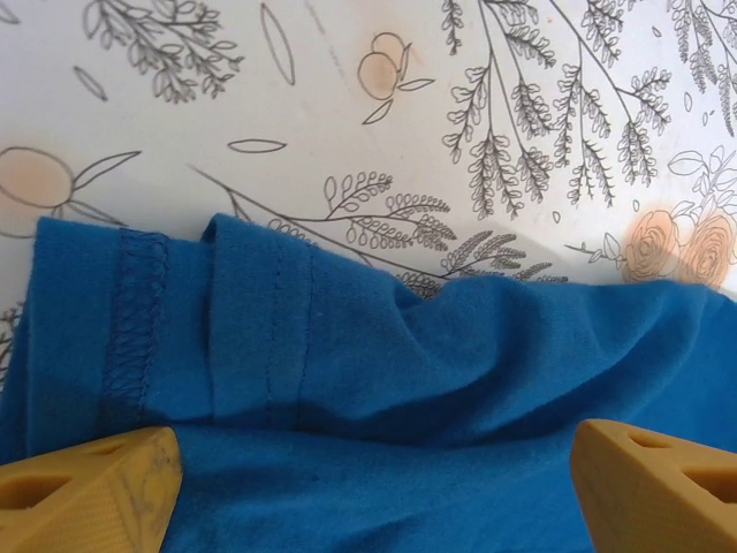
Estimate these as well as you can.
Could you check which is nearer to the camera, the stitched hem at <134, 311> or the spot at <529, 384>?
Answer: the stitched hem at <134, 311>
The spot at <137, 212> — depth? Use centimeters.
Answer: around 8.1 centimeters
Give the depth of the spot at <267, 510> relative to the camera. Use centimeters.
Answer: around 9.6 centimeters
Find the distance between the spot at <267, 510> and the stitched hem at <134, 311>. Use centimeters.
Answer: around 5.1 centimeters
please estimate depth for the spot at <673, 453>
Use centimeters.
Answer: around 7.4 centimeters
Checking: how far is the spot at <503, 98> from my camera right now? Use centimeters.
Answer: around 11.1 centimeters
